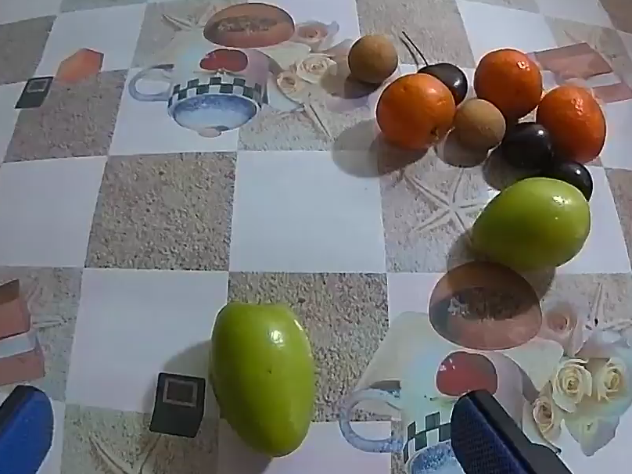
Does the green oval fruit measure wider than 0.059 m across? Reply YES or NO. NO
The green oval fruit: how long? Roughly 0.052 m
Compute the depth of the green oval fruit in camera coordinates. Roughly 0.154 m
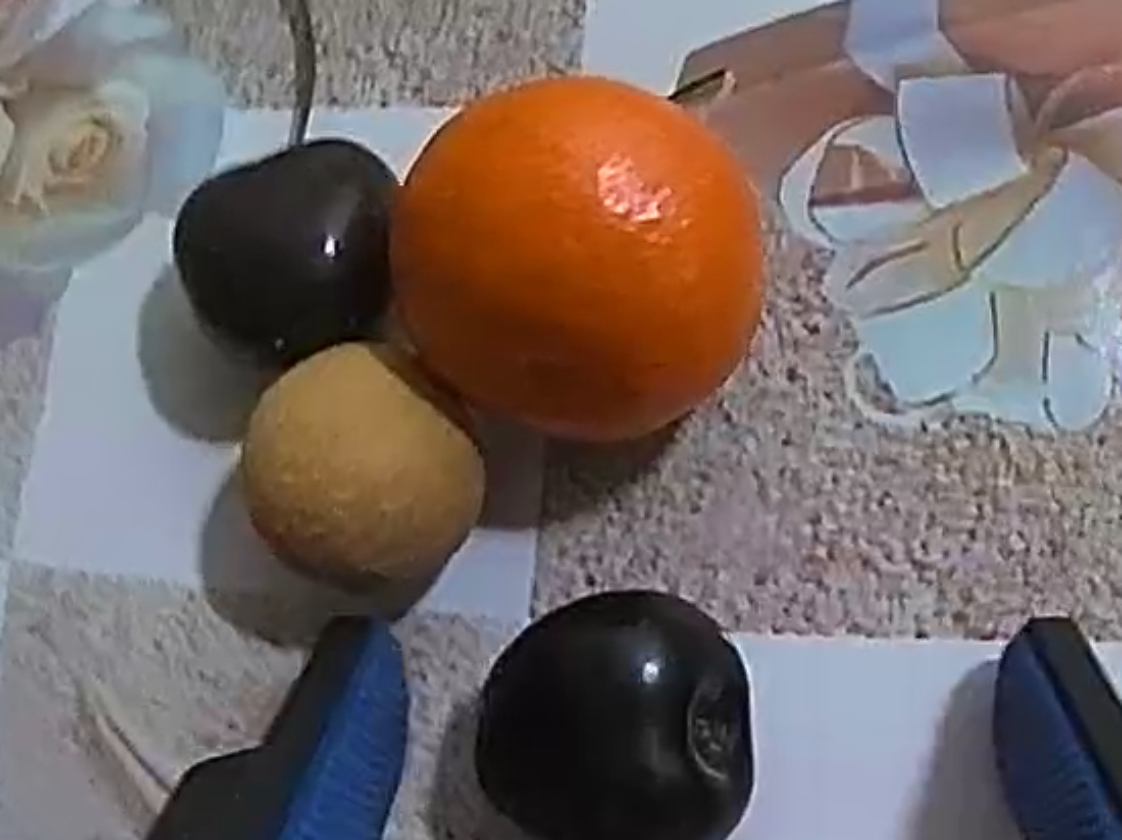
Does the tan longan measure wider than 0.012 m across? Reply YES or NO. YES
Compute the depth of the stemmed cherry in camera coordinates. Roughly 0.127 m
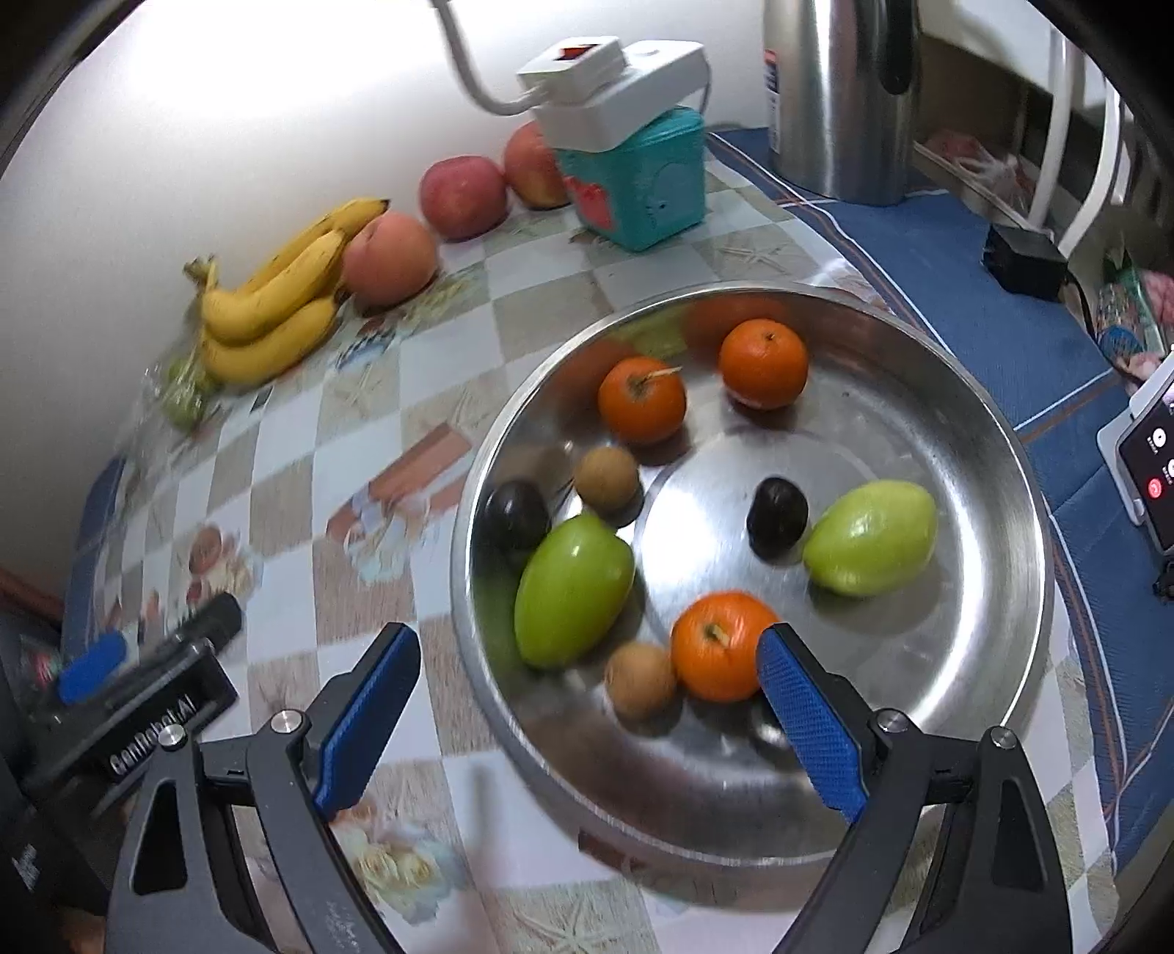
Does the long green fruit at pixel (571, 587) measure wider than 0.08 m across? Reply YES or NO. NO
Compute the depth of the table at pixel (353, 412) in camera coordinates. Roughly 0.252 m
